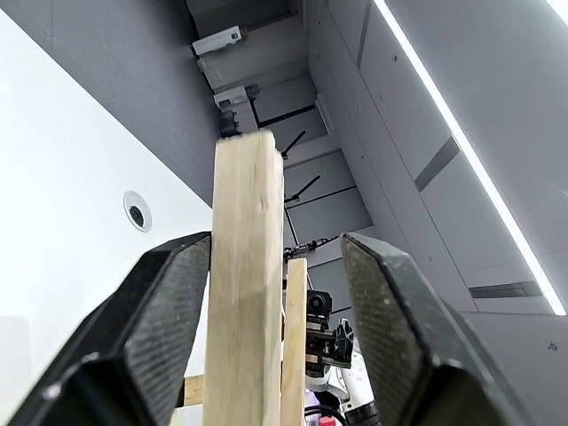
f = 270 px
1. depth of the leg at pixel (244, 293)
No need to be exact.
About 0.09 m.
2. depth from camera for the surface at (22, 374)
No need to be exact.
About 0.17 m.
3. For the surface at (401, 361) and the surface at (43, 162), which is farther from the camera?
The surface at (43, 162).
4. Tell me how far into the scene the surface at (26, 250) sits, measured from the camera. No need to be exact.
About 0.20 m.
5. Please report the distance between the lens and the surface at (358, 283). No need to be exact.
About 0.08 m.
